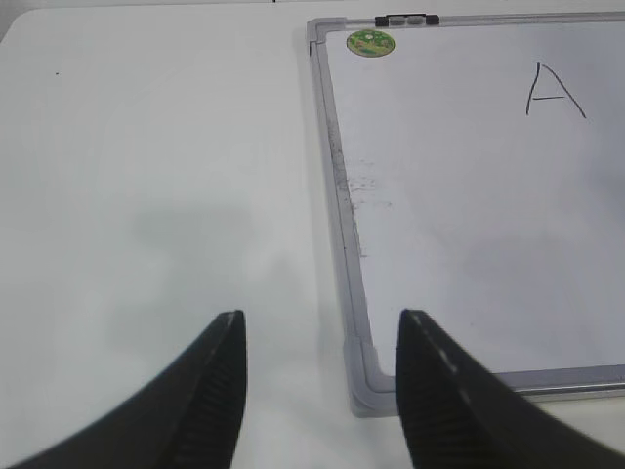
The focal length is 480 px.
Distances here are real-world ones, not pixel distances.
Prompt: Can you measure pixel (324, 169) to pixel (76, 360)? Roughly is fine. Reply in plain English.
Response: It's about 9 inches.

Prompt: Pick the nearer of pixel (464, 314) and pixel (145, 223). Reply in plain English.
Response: Pixel (464, 314), I think.

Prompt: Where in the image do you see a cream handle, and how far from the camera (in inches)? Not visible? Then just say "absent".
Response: absent

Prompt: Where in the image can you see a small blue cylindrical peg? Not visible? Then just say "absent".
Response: absent

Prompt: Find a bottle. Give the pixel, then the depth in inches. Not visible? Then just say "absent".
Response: absent

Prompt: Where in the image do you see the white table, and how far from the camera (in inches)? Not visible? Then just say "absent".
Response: (145, 146), 17 inches

